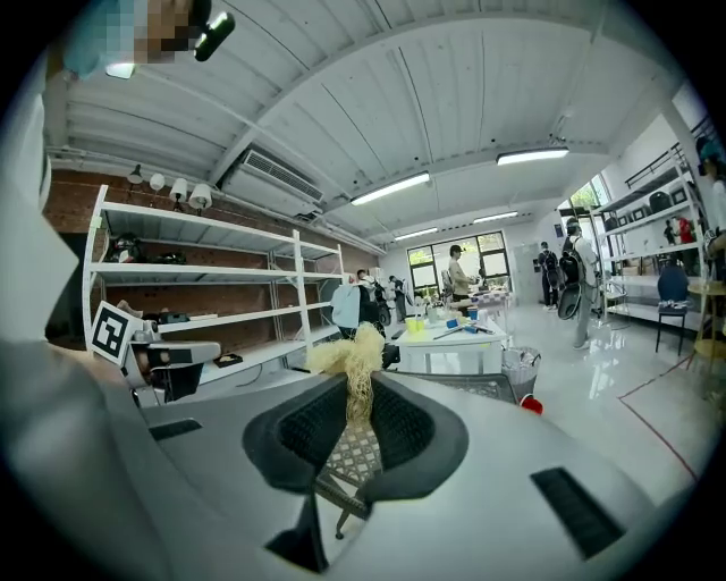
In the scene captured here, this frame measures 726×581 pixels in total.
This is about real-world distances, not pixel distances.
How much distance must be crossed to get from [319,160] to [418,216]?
295.9 cm

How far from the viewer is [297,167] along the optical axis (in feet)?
6.66

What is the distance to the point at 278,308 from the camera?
2.34m

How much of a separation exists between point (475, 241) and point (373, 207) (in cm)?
368.0

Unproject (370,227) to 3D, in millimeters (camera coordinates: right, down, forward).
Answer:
(282, -1666, 4643)

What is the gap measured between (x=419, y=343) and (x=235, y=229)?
1.86m

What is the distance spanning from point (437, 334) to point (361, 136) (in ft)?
7.40

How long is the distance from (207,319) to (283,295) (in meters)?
1.40

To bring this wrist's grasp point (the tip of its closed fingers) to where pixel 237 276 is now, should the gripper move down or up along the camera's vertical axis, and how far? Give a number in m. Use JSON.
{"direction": "up", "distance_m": 0.160}

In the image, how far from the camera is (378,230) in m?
4.65

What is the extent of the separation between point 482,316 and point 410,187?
9.168ft

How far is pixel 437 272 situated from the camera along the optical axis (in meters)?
5.42

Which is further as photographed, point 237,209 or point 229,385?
point 237,209

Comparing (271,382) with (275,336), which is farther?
(275,336)

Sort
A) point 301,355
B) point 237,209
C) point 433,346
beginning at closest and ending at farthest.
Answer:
point 433,346 → point 237,209 → point 301,355

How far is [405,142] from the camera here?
179.7 cm

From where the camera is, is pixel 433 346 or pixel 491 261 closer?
pixel 433 346

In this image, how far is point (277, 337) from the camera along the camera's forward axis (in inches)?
89.08

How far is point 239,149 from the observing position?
125.3cm

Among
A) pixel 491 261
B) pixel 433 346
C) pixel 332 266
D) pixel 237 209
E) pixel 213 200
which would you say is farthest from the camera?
pixel 491 261

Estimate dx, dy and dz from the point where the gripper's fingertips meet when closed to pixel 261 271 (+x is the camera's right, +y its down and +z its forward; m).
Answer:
(-1.005, -0.207, 1.501)

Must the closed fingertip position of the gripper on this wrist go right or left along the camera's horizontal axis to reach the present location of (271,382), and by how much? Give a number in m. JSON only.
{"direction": "left", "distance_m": 1.033}

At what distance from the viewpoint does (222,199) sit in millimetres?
1733

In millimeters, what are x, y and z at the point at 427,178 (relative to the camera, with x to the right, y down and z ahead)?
(919, -1489, 2037)

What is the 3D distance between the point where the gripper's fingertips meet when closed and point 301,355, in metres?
2.78

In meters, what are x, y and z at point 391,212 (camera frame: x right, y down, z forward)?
(0.758, -1.777, 3.873)

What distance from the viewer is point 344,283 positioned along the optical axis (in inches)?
115.84
